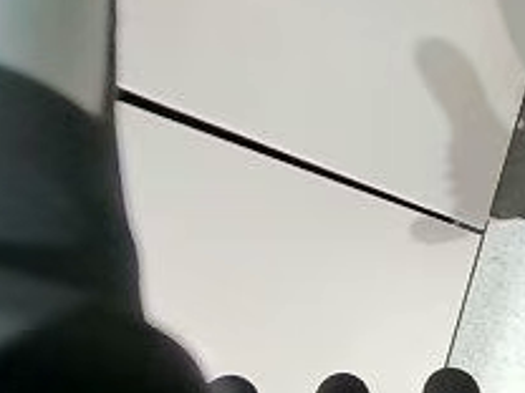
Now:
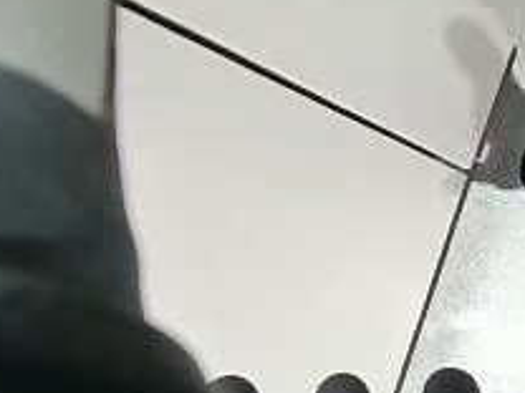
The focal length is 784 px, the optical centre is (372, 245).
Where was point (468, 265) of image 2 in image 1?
[485, 324]
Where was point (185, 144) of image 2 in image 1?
[209, 238]
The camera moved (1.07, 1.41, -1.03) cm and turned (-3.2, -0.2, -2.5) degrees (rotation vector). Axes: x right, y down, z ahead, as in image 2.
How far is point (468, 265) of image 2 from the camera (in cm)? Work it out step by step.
Match in image 1: (485, 324)
Lens distortion: small
Without the rotation = (485, 324) rotated by (3.2, 0.2, 2.5) degrees = (485, 285)
Shift in y = 285 − 265 = 20 px
Pixels from centre = 285 − 245 = 40 px
Depth = (focal length × move down − pixels from centre × move ahead) ÷ shift = (784 × 1.41 − 40 × (-1.03)) ÷ 20 = (1105.44 − (-41.2)) ÷ 20 = 1146.64 ÷ 20 = 57.3 cm
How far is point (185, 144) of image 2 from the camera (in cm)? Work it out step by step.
Match in image 1: (209, 238)
Lens distortion: small
Without the rotation = (209, 238) rotated by (3.2, 0.2, 2.5) degrees = (213, 187)
Shift in y = 187 − 144 = 43 px
Pixels from centre = 187 − 245 = -58 px
Depth = (focal length × move down − pixels from centre × move ahead) ÷ shift = (784 × 1.41 − (-58) × (-1.03)) ÷ 43 = (1105.44 − 59.74) ÷ 43 = 1045.7 ÷ 43 = 24.3 cm
